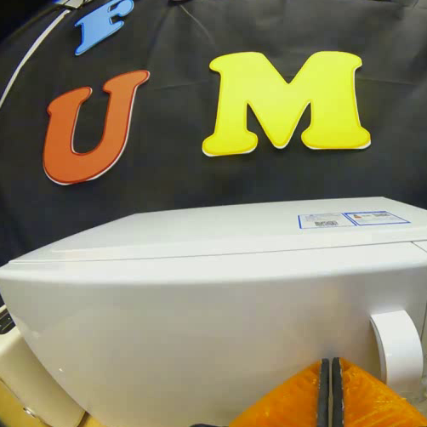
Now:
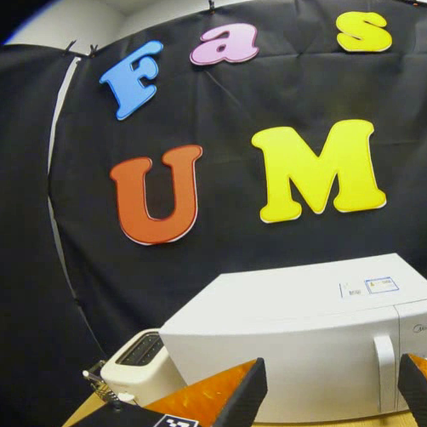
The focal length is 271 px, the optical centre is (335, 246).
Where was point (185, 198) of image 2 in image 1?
[115, 127]
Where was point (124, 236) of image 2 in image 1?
[44, 175]
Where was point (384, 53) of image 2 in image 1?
[383, 0]
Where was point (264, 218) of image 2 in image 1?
[208, 150]
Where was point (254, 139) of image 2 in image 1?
[213, 63]
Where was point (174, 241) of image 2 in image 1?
[95, 179]
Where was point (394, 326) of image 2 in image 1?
[418, 283]
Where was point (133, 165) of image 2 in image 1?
[72, 96]
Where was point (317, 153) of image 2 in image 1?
[288, 79]
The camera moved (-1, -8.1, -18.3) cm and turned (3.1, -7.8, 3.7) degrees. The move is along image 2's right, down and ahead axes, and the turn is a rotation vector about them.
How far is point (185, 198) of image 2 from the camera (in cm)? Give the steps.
Match in image 1: (115, 127)
Lens distortion: too large to triangulate
Estimated depth ≈ 63.4 cm
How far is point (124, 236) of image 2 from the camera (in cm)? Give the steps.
Match in image 1: (44, 175)
Lens distortion: too large to triangulate
Estimated depth ≈ 59.6 cm
